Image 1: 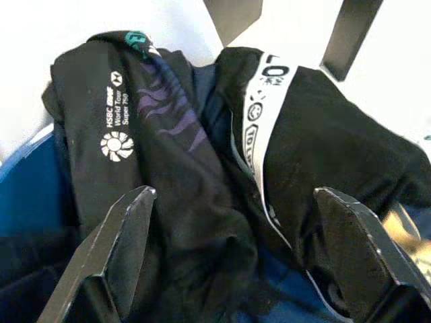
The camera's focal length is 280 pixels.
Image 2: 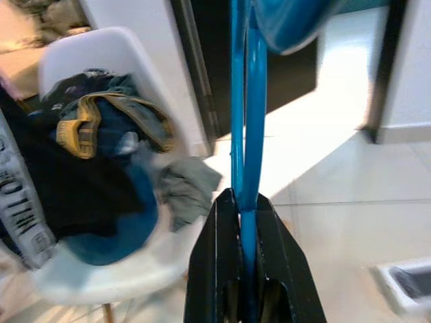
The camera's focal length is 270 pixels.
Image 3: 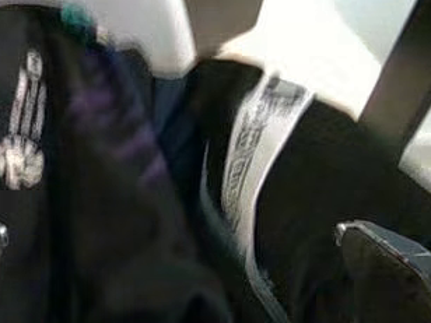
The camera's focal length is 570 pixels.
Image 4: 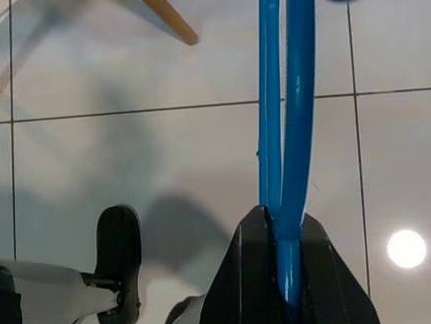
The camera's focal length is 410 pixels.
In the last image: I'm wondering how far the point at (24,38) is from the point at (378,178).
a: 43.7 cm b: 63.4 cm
b
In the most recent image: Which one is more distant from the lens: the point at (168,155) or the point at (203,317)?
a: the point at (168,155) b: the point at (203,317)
a
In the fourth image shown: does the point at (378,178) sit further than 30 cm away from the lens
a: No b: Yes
b
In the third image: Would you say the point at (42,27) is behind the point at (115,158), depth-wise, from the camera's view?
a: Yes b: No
a
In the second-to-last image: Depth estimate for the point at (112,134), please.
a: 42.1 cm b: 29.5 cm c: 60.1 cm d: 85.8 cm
b
